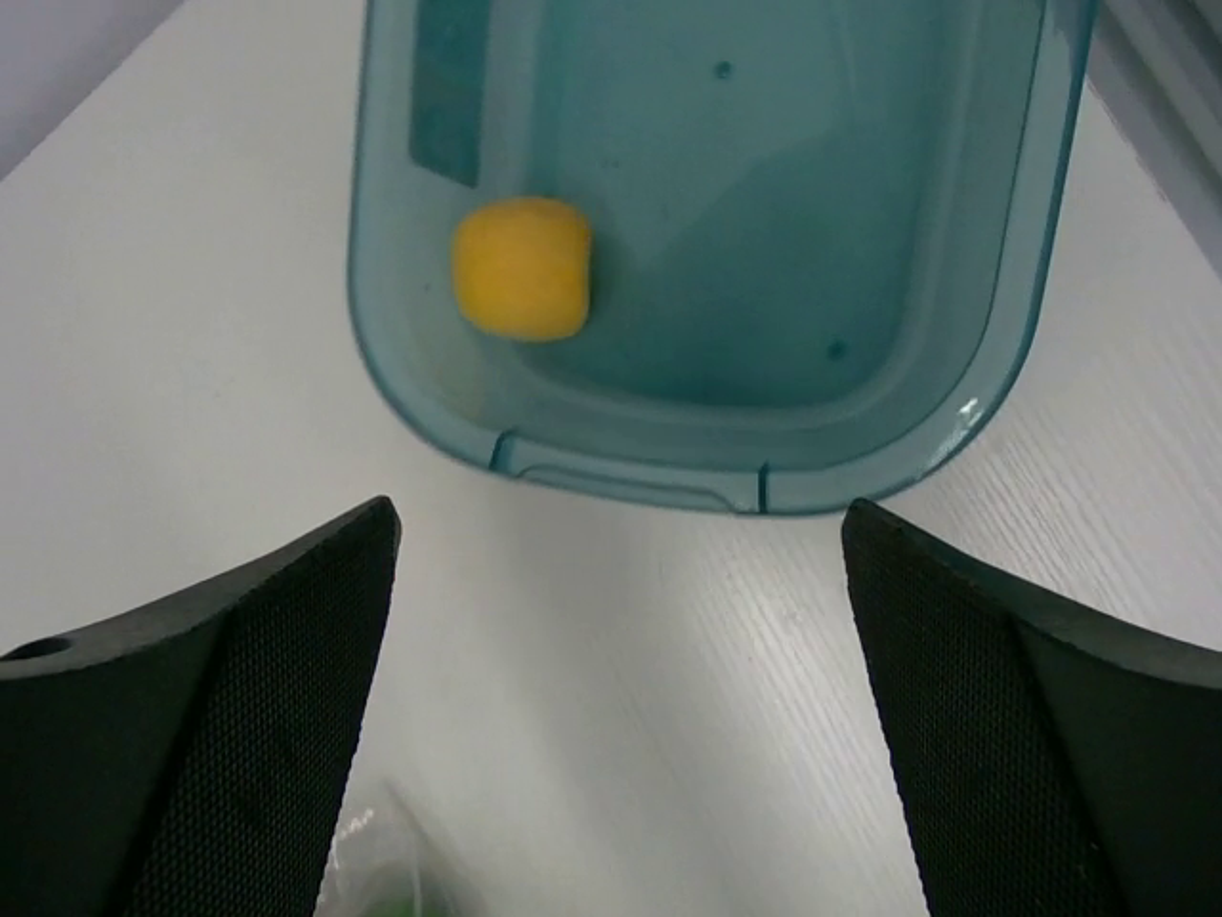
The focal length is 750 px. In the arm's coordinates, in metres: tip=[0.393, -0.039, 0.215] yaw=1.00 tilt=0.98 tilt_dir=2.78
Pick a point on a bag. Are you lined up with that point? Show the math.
Bag: at (373, 860)
Going straight down, the gripper lands at: (755, 525)
Offset right in the picture ≈ -0.209 m
Offset up in the picture ≈ -0.180 m
Picture right, in the arm's axes = (cos(yaw), sin(yaw)) = (cos(1.00), sin(1.00)) = (0.540, 0.841)
Picture up, in the arm's axes = (-sin(yaw), cos(yaw)) = (-0.841, 0.540)
Move = offset right · picture right + offset up · picture up = -0.209 · (0.540, 0.841) + (-0.180) · (-0.841, 0.540) = (0.039, -0.273) m
Target = tip + move = (0.393, -0.039) + (0.039, -0.273) = (0.432, -0.312) m
Length of the move = √(0.039² + (-0.273)²) = 0.276 m
Lined up (within 0.02 m)? 0.276 ≥ 0.02, so no
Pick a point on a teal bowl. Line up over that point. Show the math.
Teal bowl: at (631, 478)
Going straight down, the gripper lands at: (755, 525)
Offset right in the picture ≈ -0.034 m
Offset up in the picture ≈ 0.019 m
Picture right, in the arm's axes = (cos(yaw), sin(yaw)) = (cos(1.00), sin(1.00)) = (0.540, 0.841)
Picture up, in the arm's axes = (-sin(yaw), cos(yaw)) = (-0.841, 0.540)
Move = offset right · picture right + offset up · picture up = -0.034 · (0.540, 0.841) + 0.019 · (-0.841, 0.540) = (-0.034, -0.018) m
Target = tip + move = (0.393, -0.039) + (-0.034, -0.018) = (0.359, -0.057) m
Length of the move = √((-0.034)² + (-0.018)²) = 0.038 m
Lined up before moving (within 0.02 m)? 0.038 ≥ 0.02, so no
